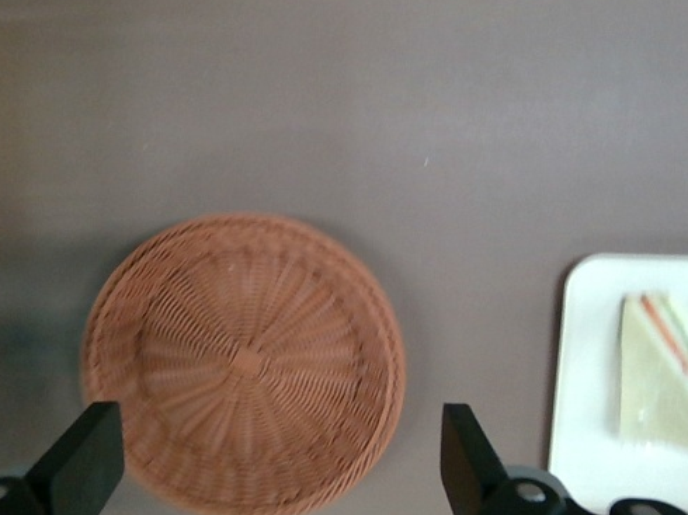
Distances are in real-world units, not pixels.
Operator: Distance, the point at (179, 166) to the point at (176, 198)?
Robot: approximately 1.2 inches
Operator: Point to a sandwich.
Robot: (677, 376)
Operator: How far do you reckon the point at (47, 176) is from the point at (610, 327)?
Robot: approximately 22.3 inches
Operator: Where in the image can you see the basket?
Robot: (246, 362)
